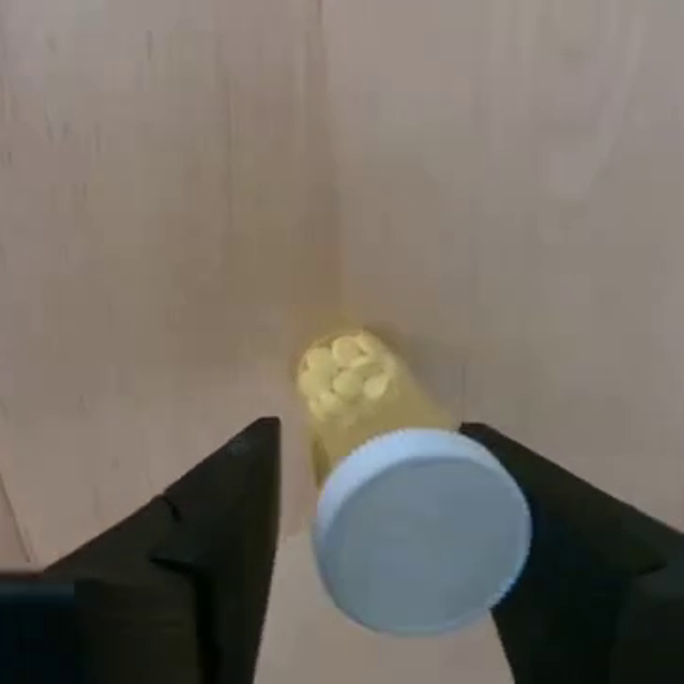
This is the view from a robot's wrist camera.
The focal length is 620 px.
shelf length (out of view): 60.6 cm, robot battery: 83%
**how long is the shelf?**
60.6 cm

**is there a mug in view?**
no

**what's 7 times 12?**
84

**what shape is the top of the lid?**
round

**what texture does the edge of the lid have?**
fine ridges

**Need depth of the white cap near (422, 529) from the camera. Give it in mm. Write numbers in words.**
Seventy-six millimetres

